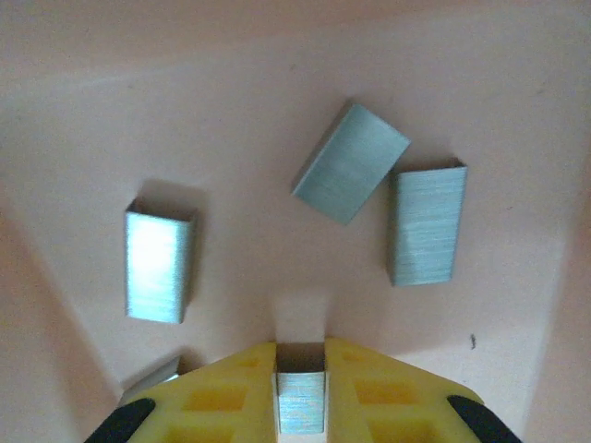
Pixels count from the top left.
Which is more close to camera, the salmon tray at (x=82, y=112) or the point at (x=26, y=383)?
the salmon tray at (x=82, y=112)
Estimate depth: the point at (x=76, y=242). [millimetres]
about 75 millimetres
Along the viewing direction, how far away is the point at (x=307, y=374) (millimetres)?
about 92 millimetres
